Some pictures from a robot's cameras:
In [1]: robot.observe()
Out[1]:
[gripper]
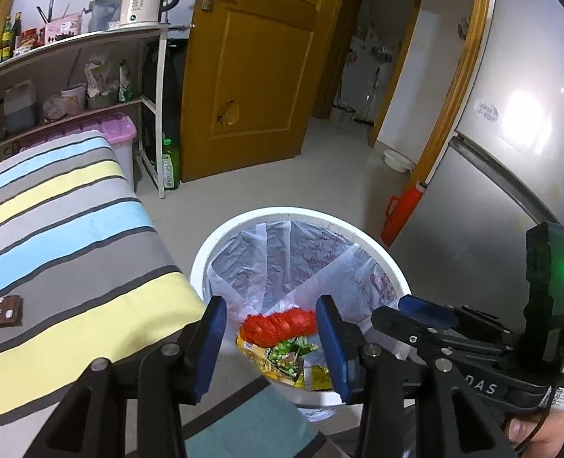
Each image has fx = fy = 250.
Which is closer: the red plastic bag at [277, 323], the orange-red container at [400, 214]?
The red plastic bag is closer.
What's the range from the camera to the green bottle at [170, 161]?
That's 95.6 cm.
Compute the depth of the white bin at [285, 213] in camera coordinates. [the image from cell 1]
Approximately 32.1 cm.
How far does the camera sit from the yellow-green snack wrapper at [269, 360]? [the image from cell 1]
It's about 31.9 cm away.
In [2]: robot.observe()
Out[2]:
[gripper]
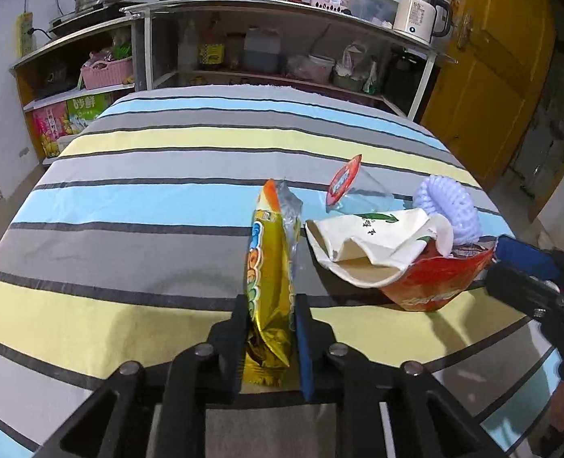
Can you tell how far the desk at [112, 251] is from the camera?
That's 13.0 cm.
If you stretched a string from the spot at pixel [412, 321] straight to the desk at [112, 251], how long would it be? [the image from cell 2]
19.5 cm or so.
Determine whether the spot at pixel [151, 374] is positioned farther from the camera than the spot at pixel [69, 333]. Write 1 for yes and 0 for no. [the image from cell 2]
0
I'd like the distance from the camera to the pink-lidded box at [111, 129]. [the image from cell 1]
Depth: 74.7 cm.
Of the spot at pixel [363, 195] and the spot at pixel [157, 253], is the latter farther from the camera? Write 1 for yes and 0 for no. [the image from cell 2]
0
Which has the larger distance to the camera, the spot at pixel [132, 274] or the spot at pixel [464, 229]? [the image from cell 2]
I'd go with the spot at pixel [464, 229].
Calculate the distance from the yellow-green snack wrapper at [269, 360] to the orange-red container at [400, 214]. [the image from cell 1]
89.5 cm or so.
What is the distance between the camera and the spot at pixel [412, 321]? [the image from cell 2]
It's 13.3 cm away.
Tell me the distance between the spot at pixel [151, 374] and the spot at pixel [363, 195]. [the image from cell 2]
Just about 20.2 cm.
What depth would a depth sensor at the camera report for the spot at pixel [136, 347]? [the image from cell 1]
11.7 cm or so.
